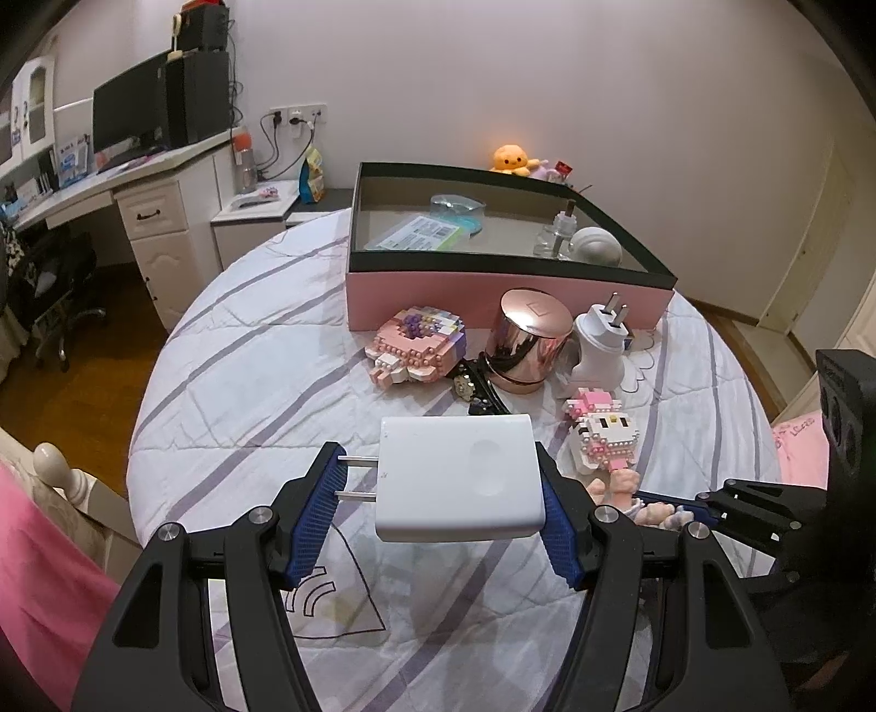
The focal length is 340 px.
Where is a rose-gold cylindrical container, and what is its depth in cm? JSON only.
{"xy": [530, 332], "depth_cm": 17.7}
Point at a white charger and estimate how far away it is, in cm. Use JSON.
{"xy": [451, 478], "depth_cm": 9.3}
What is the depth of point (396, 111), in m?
1.074
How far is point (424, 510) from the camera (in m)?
0.087
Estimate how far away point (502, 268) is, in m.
0.211
